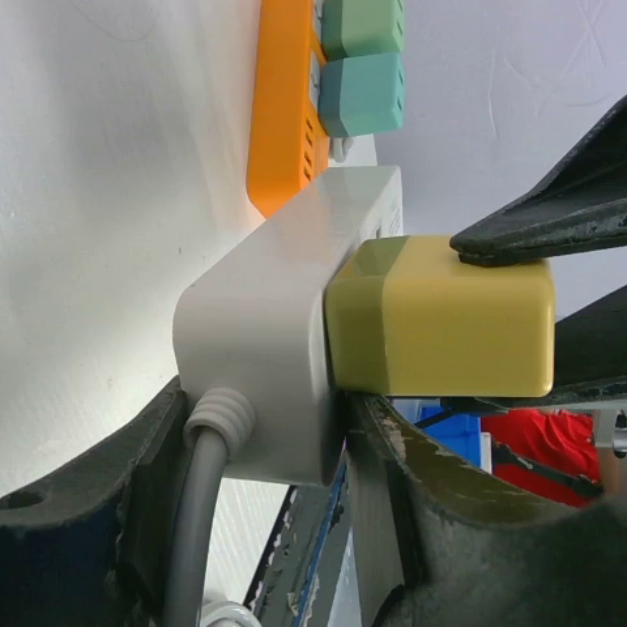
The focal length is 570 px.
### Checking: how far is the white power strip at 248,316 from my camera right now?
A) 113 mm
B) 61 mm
A

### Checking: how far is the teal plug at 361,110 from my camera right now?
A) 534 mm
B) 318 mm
B

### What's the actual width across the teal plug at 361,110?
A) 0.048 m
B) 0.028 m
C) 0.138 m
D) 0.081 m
A

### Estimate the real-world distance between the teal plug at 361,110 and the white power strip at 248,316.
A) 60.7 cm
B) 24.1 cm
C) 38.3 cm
B

